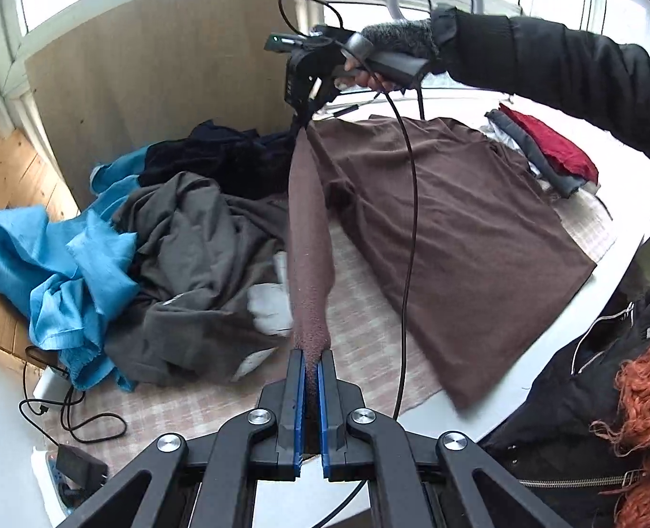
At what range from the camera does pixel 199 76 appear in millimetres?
413

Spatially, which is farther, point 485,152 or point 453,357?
point 485,152

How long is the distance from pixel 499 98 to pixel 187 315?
1267 mm

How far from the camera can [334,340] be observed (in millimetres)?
315

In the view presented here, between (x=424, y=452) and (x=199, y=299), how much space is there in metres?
0.254

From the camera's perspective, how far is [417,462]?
0.064m

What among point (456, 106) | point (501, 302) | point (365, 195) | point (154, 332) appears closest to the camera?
point (154, 332)

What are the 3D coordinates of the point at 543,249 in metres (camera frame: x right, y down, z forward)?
(0.379, -0.030, 0.407)

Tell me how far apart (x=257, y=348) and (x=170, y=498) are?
25.4 centimetres

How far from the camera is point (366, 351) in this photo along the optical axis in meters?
0.308

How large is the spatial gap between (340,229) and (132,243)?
0.281 metres

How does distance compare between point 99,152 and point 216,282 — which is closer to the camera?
point 216,282

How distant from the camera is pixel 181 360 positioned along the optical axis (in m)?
0.264

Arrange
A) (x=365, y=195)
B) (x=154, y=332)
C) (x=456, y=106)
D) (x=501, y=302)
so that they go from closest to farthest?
(x=154, y=332)
(x=501, y=302)
(x=365, y=195)
(x=456, y=106)

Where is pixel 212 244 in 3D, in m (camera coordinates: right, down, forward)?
(-0.121, -0.022, 0.304)

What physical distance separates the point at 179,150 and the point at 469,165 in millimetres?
509

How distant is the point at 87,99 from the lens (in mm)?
340

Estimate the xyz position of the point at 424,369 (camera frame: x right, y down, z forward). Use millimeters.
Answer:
(111, 114, 297)

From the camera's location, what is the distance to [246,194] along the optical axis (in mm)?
400

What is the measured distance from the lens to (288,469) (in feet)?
0.210

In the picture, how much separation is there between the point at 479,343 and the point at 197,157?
17.17 inches

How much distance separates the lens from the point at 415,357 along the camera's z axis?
12.00 inches
